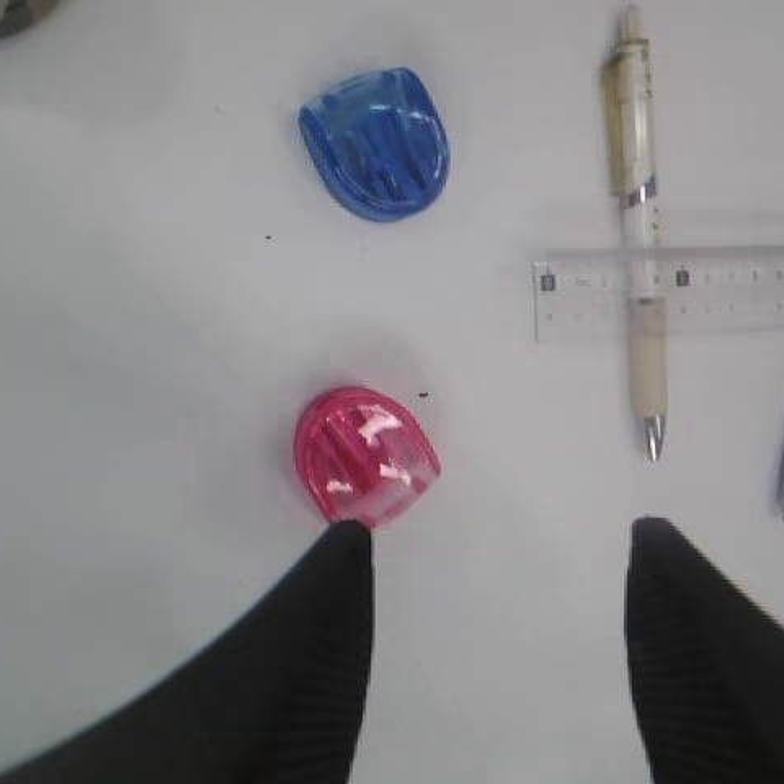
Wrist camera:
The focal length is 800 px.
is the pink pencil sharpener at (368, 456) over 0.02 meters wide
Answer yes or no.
Yes
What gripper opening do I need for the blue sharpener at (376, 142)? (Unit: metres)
0.037
